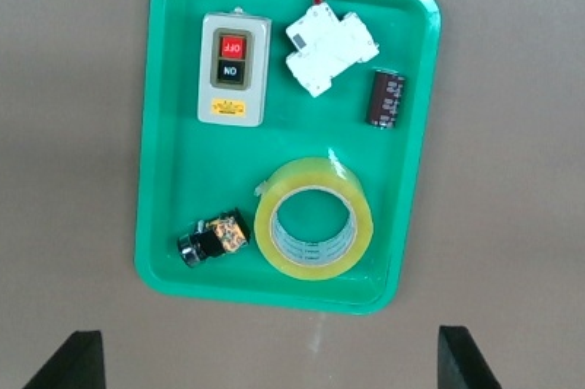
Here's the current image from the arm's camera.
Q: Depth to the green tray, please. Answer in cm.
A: 57.0
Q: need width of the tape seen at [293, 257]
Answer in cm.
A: 11.2
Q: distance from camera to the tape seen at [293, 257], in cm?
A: 54.7
